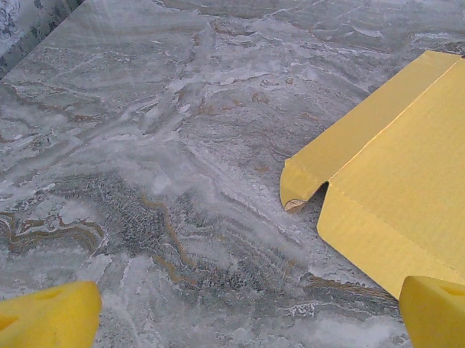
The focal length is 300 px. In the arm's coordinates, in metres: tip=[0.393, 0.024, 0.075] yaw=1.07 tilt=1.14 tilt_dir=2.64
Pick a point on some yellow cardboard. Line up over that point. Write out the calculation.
Yellow cardboard: at (400, 162)
Where the gripper would land: (248, 339)
Error right in the image ≈ 0.086 m
Error up in the image ≈ 0.084 m
Image right, in the arm's axes = (cos(yaw), sin(yaw)) = (cos(1.07), sin(1.07)) = (0.480, 0.877)
Image up, in the arm's axes = (-sin(yaw), cos(yaw)) = (-0.877, 0.480)
Move = error right · image right + error up · image up = 0.086 · (0.480, 0.877) + 0.084 · (-0.877, 0.480) = (-0.032, 0.116) m
Target = tip + move = (0.393, 0.024) + (-0.032, 0.116) = (0.361, 0.140) m
Length of the move = √((-0.032)² + 0.116²) = 0.120 m
Already lined up (within 0.02 m)? 0.120 ≥ 0.02, so no
